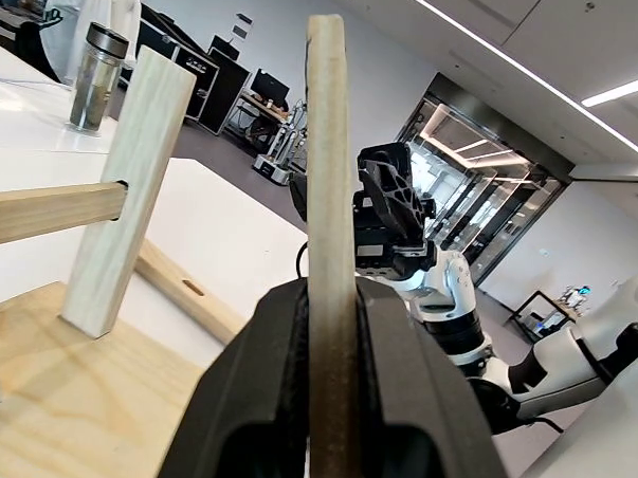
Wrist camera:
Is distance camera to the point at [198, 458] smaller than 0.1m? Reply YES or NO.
YES.

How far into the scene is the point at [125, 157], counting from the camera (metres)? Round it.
The depth is 0.24m.

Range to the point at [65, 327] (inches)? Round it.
10in.

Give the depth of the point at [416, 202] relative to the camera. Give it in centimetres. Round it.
It's 23cm away.

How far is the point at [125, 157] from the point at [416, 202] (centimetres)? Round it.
Roughly 21cm in a straight line.

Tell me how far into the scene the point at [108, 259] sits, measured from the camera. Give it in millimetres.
Around 251mm.

